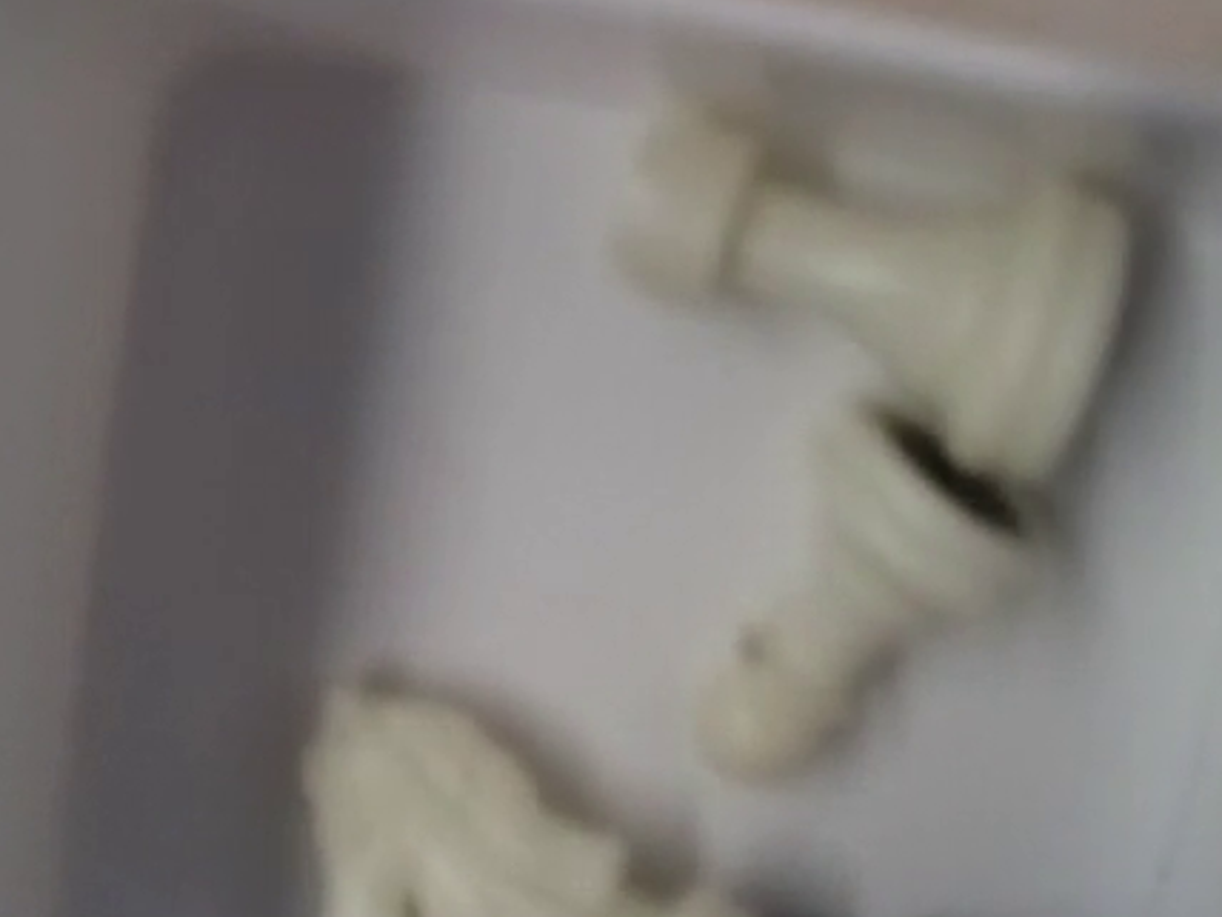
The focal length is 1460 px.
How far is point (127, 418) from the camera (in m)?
0.091
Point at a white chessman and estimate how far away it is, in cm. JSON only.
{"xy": [986, 309], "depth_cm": 8.0}
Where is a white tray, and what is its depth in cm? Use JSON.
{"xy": [238, 375], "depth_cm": 9.2}
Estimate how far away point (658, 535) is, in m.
0.092
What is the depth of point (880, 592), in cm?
8.8
